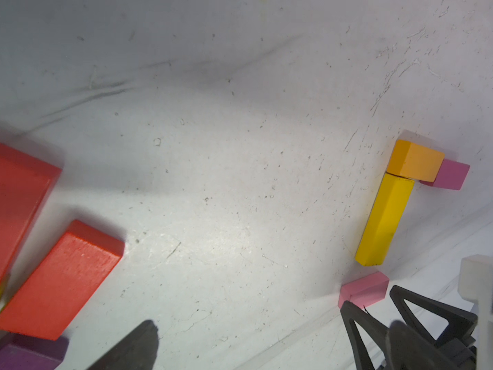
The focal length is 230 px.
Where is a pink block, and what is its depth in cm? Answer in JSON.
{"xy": [363, 292], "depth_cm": 25.6}
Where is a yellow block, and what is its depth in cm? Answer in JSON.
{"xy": [395, 187], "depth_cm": 21.6}
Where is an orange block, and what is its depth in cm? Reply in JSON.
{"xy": [62, 283], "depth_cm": 12.0}
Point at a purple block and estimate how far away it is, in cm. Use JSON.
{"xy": [18, 362], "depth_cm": 12.4}
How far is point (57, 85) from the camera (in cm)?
10.5
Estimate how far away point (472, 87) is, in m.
0.240
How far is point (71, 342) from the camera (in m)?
0.147
